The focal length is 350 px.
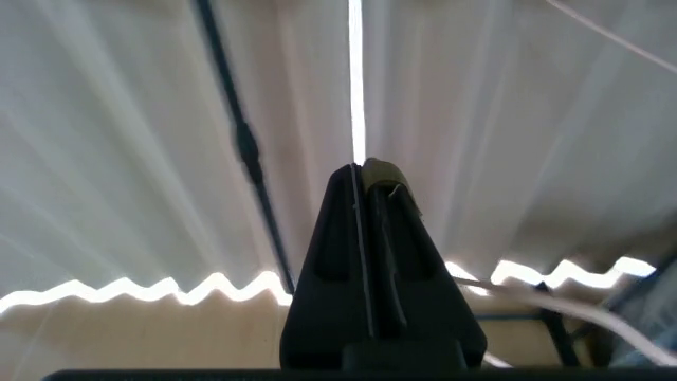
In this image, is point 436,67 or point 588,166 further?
point 588,166

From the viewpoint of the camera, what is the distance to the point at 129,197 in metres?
0.845

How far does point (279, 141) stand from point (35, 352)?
116.0cm

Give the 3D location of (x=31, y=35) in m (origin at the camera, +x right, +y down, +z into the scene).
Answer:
(-0.469, -0.237, 0.543)

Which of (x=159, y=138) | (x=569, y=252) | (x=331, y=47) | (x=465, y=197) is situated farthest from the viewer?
(x=569, y=252)

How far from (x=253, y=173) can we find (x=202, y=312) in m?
0.893

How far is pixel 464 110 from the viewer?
1.998 feet

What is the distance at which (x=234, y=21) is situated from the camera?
0.514 meters

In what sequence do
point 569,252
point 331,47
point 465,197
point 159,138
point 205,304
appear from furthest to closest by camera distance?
point 205,304
point 569,252
point 465,197
point 159,138
point 331,47

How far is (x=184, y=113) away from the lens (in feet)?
2.121

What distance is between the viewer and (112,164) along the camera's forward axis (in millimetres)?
765

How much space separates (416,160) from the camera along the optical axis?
743 millimetres

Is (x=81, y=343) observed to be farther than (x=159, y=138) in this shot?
Yes

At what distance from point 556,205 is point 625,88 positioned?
323 mm

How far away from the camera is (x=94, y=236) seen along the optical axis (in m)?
0.967

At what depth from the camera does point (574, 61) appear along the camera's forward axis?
21.80 inches

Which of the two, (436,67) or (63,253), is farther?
(63,253)

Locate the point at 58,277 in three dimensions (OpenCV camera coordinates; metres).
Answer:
(-0.922, 0.305, 1.162)

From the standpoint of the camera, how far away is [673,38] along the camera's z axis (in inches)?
21.33

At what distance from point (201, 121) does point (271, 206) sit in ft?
0.816

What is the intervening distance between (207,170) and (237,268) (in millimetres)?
439

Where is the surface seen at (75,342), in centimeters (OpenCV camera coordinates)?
(-85.7, 51.8, 115.0)

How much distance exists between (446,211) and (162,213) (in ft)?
2.383
